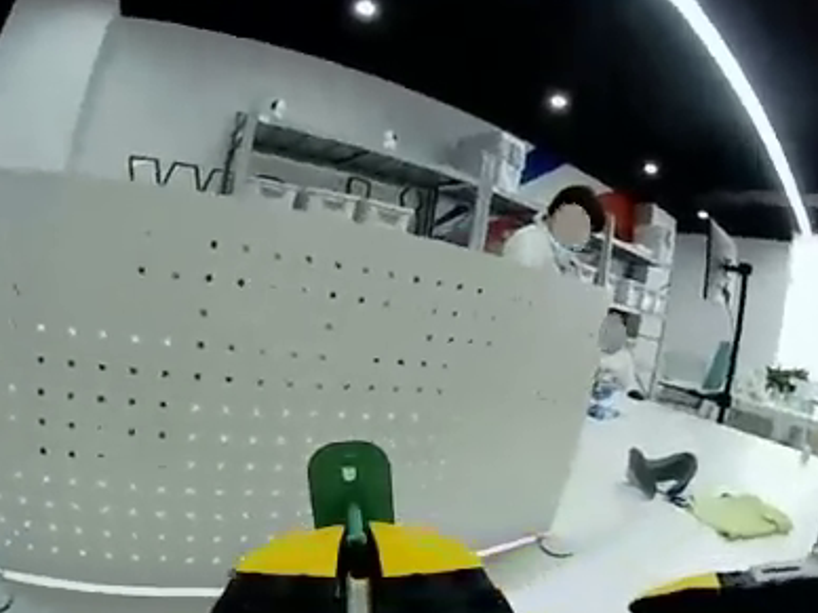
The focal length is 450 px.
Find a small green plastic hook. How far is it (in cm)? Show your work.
Location: (351, 489)
Edges: (308, 486), (391, 486)
Span in the image = 391 − 308 = 83 px
True span ≈ 2.4 cm
Depth = focal length × true span ÷ span in the image = 450 × 2.4 ÷ 83 = 13.0 cm
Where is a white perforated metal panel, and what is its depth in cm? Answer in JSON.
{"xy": [254, 371], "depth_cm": 35.4}
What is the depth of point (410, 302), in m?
0.402
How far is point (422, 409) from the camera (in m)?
0.426
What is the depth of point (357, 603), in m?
0.396
